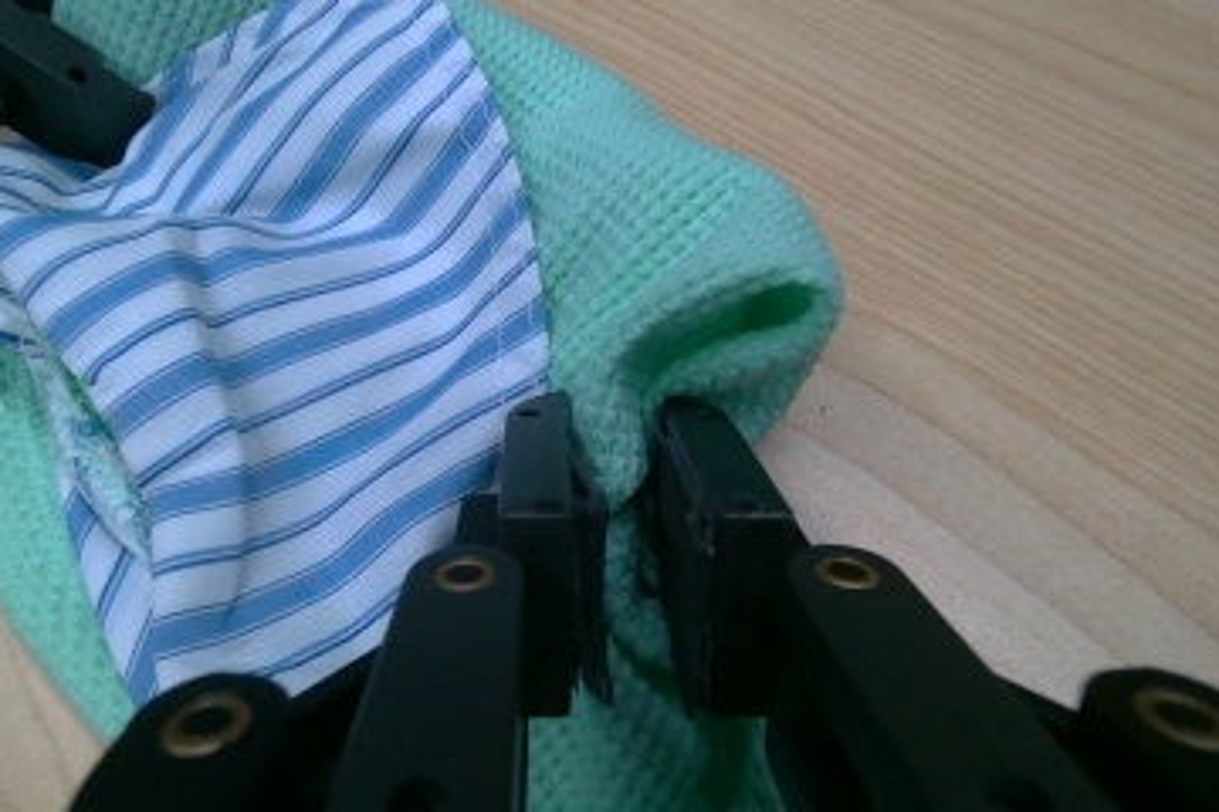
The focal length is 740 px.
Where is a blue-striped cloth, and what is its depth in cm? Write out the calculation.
Location: (262, 289)
Edge pixels: (52, 413), (512, 168)
Size in pixels = sqrt((512 - 52)**2 + (413 - 168)**2) = 521 px
Physical size ~ 7.2 cm
Distance from the camera = focal length * physical size / size in pixels = 740 * 7.2 / 521 = 10.2 cm
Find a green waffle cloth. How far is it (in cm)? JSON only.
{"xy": [685, 262], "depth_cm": 8.9}
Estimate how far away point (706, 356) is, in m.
0.093
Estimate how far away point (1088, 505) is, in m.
0.111
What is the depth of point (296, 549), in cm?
9.3
